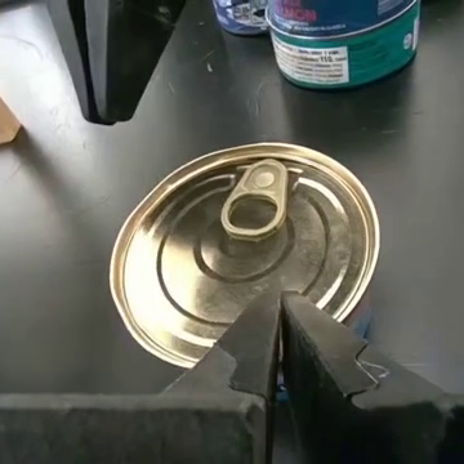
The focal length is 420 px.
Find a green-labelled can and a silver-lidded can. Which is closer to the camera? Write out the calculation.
Green-labelled can: at (324, 62), depth ~ 22.0 cm
Silver-lidded can: at (253, 226), depth ~ 13.6 cm
Depths: 13.6 < 22.0
Closer to the camera: silver-lidded can
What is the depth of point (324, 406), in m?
0.069
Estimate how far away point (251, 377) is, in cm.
6.2
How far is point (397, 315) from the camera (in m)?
0.148
